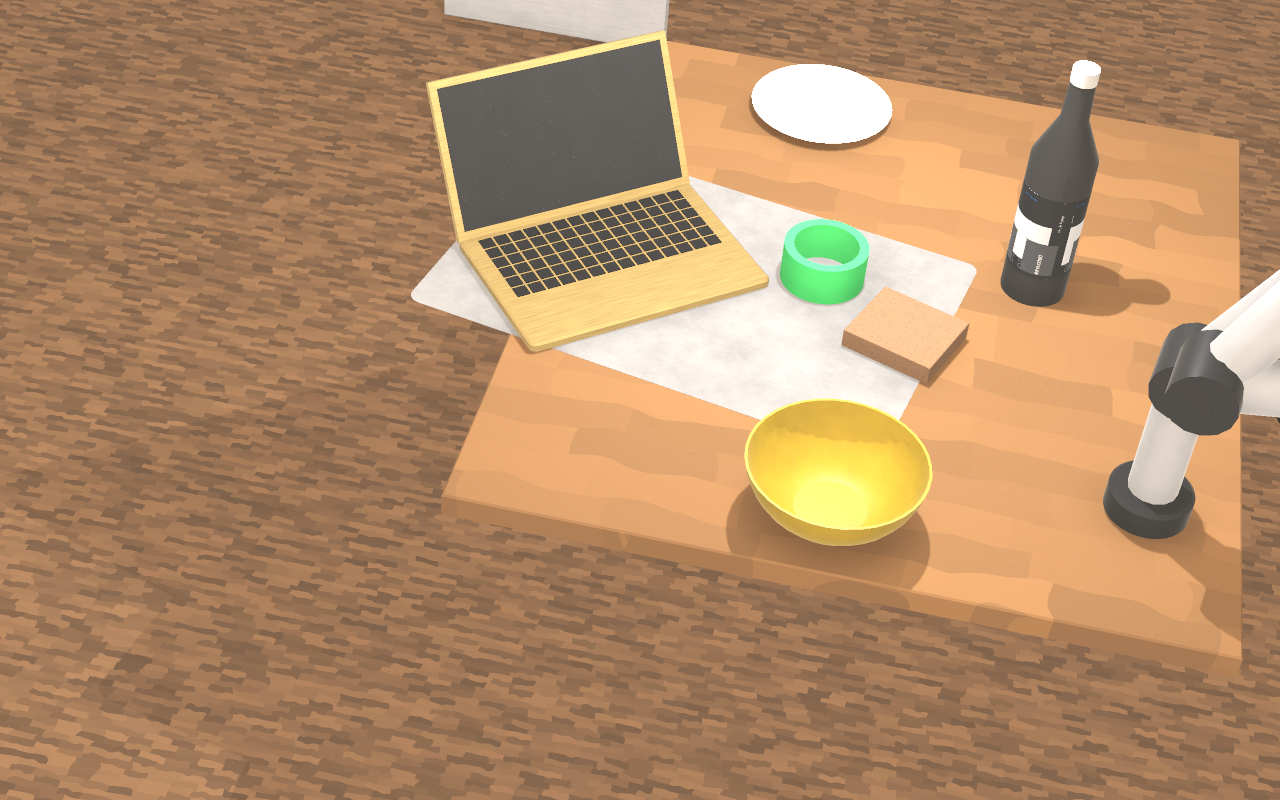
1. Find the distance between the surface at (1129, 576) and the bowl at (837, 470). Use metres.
Around 0.31 m.
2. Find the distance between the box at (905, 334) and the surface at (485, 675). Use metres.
Around 0.81 m.
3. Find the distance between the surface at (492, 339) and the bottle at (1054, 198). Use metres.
Around 1.21 m.
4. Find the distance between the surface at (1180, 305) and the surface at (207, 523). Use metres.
Around 1.39 m.
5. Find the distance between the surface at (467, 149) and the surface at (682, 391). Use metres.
Around 0.39 m.
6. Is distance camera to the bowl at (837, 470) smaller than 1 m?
Nope.
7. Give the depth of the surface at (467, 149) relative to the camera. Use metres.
Around 2.30 m.
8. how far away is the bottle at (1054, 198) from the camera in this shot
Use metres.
Around 2.21 m.
